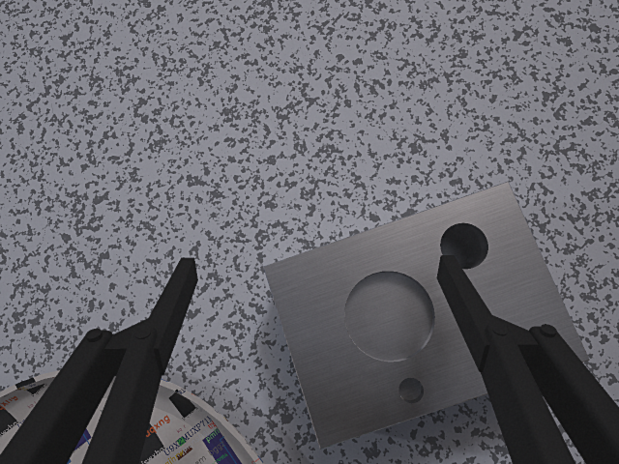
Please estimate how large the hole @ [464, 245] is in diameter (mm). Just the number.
23
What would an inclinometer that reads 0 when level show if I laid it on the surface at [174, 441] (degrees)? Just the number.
0
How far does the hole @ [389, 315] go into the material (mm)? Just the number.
6
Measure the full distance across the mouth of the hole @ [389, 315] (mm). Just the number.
43
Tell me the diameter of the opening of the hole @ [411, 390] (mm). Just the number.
11
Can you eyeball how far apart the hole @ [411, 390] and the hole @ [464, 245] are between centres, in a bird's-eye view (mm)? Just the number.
73
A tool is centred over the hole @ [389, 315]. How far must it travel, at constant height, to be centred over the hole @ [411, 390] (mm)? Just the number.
35
